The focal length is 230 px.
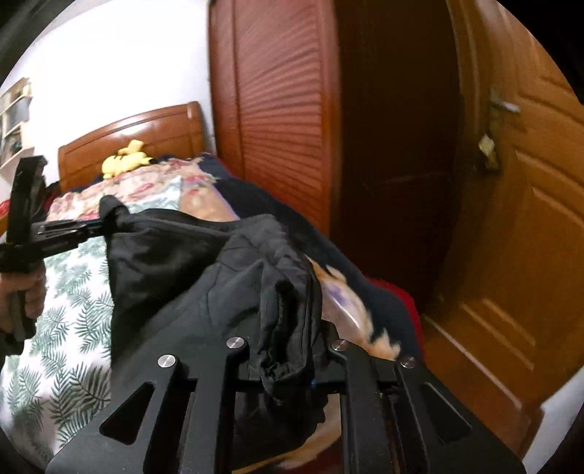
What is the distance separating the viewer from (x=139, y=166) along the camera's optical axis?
139.8cm

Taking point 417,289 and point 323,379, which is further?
point 417,289

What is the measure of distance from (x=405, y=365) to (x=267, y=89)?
733 mm

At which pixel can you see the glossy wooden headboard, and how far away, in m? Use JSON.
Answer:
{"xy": [146, 131], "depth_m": 1.476}

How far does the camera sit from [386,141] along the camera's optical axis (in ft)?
1.344

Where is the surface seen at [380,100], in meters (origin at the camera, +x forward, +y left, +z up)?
(0.356, -0.192, 0.285)

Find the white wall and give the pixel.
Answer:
(109, 55)

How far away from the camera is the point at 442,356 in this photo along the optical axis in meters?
0.718

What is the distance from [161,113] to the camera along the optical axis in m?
1.504

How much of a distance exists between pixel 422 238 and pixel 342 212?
14.92 inches

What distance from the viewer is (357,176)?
0.421 metres

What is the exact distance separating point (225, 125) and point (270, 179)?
2.666 feet

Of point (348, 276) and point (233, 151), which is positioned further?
point (233, 151)

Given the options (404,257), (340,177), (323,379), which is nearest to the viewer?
(323,379)

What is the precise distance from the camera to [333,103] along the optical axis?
1.134ft

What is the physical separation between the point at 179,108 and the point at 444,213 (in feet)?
6.754

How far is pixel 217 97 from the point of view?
132.5cm

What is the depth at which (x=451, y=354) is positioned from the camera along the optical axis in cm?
68.8

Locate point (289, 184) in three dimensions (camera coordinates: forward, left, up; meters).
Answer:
(0.633, -0.012, 0.166)
